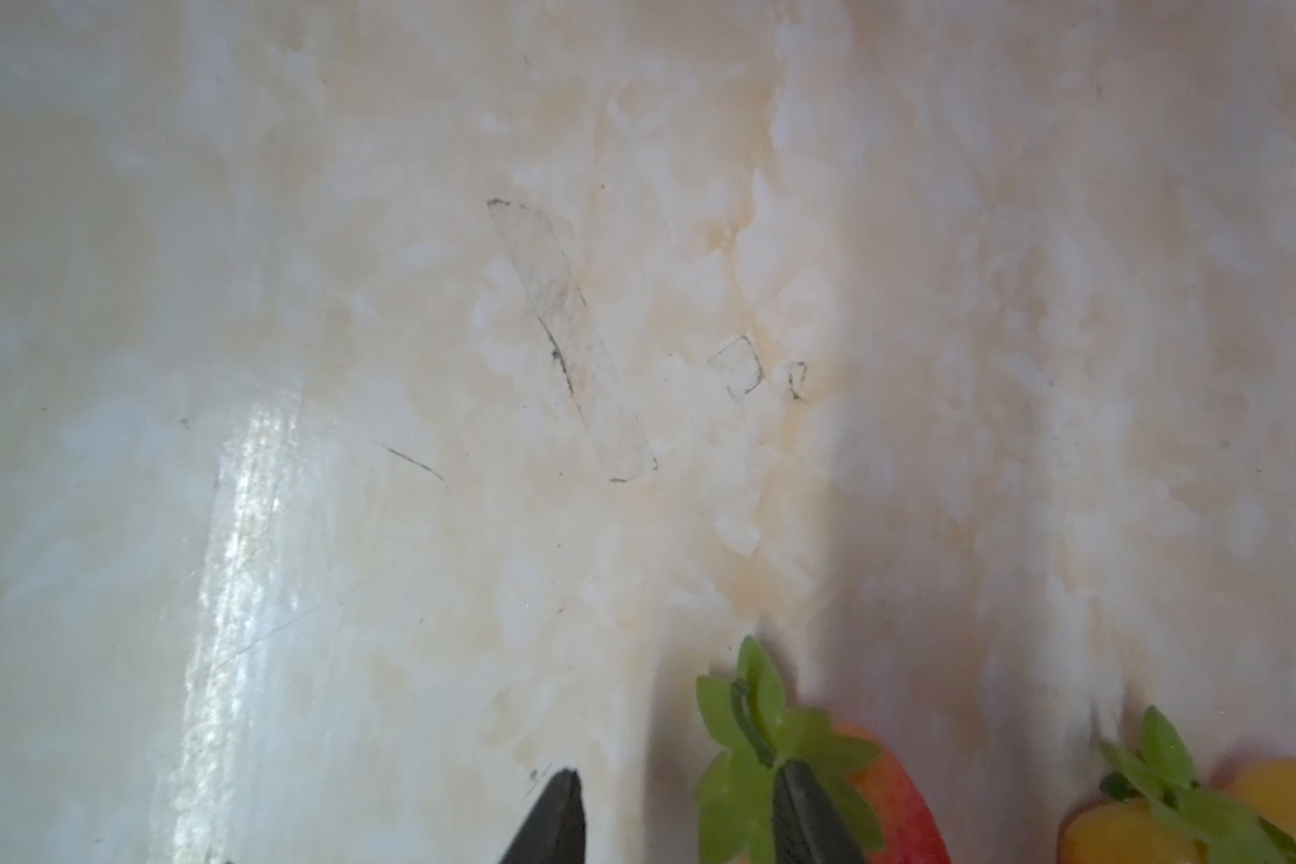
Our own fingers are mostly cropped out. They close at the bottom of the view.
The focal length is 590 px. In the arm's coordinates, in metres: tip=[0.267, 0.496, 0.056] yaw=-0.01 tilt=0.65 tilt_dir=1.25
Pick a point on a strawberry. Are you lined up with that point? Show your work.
Strawberry: pixel (768, 733)
Spot straight below the gripper: (646, 738)
Offset right in the image ~ 0.022 m
Offset up in the image ~ 0.004 m
Image right, in the arm's axes = (cos(yaw), sin(yaw)) = (cos(-0.01), sin(-0.01)) = (1.000, -0.010)
Image up, in the arm's axes = (-sin(yaw), cos(yaw)) = (0.010, 1.000)
Move = offset right * image right + offset up * image up = 0.022 * (1.000, -0.010) + 0.004 * (0.010, 1.000) = (0.022, 0.004) m
Target = tip + move = (0.267, 0.496) + (0.022, 0.004) = (0.289, 0.500) m
Distance to move = sqrt(0.022**2 + 0.004**2) = 0.022 m
Lined up (within 0.02 m)? 0.022 >= 0.02, so no
